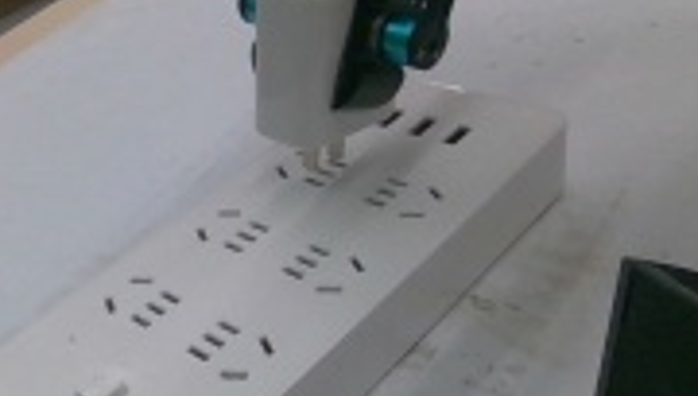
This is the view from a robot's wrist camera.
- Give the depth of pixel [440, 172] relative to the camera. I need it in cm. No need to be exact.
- 30 cm
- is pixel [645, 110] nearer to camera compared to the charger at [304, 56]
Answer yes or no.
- No
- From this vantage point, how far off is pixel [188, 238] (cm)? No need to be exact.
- 28 cm
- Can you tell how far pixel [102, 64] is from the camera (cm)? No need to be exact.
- 49 cm
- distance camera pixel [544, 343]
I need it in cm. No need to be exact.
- 27 cm
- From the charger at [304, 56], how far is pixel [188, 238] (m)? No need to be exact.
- 0.07 m
